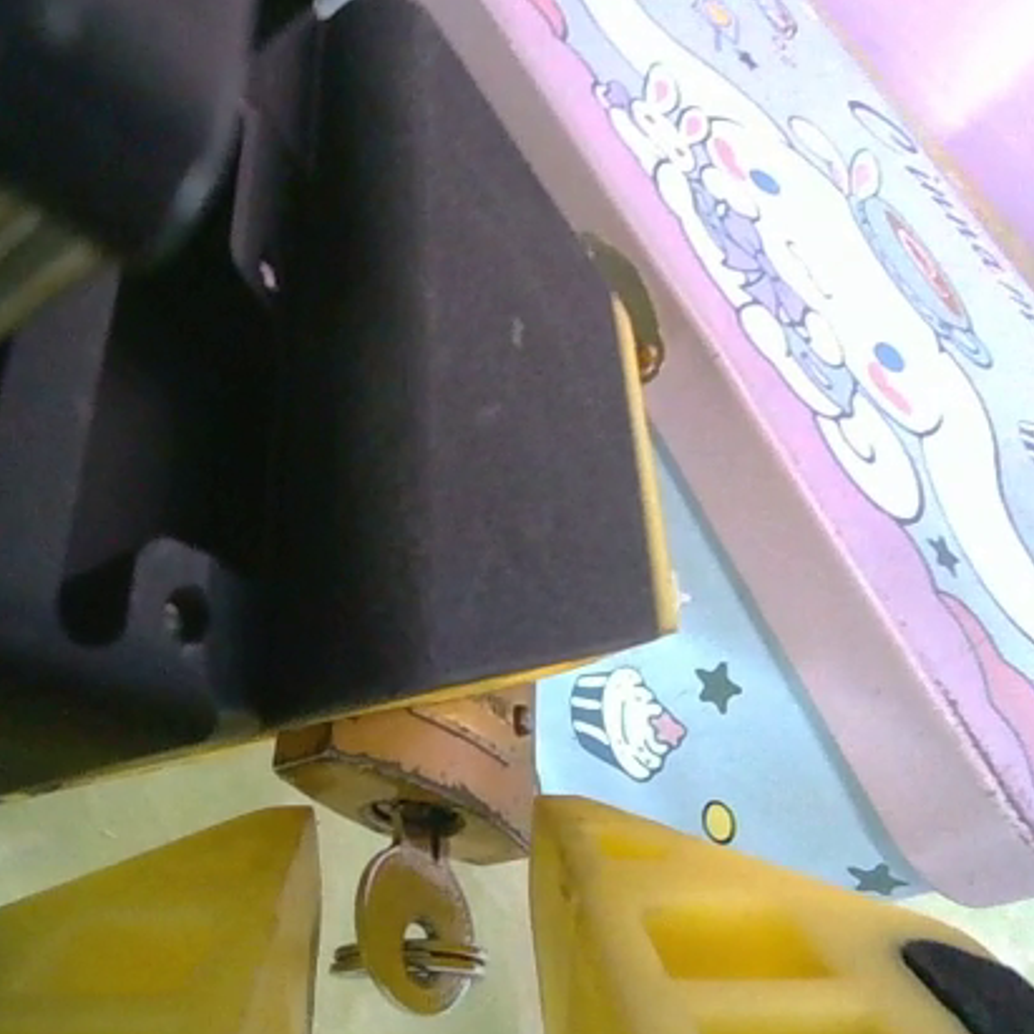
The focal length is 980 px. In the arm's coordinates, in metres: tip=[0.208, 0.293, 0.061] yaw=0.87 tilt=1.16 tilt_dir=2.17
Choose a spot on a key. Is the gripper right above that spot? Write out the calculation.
Key: pixel (406, 939)
Going straight down, the gripper lands at: (425, 848)
Gap right in the image ≈ -0.001 m
Gap up in the image ≈ -0.007 m
Image right, in the arm's axes = (cos(yaw), sin(yaw)) = (cos(0.87), sin(0.87)) = (0.645, 0.764)
Image up, in the arm's axes = (-sin(yaw), cos(yaw)) = (-0.764, 0.645)
Move = gap right × image right + gap up × image up = -0.001 × (0.645, 0.764) + (-0.007) × (-0.764, 0.645) = (0.005, -0.005) m
New position = tip + move = (0.208, 0.293) + (0.005, -0.005) = (0.213, 0.288) m
Length of the move = √(0.005² + (-0.005)²) = 0.007 m
Lined up (within 0.02 m)? 0.007 < 0.02, so yes
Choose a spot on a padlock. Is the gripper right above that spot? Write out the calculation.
Padlock: pixel (396, 761)
Going straight down, the gripper lands at: (425, 848)
Gap right in the image ≈ -0.007 m
Gap up in the image ≈ 0.005 m
Image right, in the arm's axes = (cos(yaw), sin(yaw)) = (cos(0.87), sin(0.87)) = (0.645, 0.764)
Image up, in the arm's axes = (-sin(yaw), cos(yaw)) = (-0.764, 0.645)
Move = gap right × image right + gap up × image up = -0.007 × (0.645, 0.764) + 0.005 × (-0.764, 0.645) = (-0.008, -0.002) m
New position = tip + move = (0.208, 0.293) + (-0.008, -0.002) = (0.200, 0.291) m
Length of the move = √((-0.008)² + (-0.002)²) = 0.008 m
Lined up (within 0.02 m)? 0.008 < 0.02, so yes
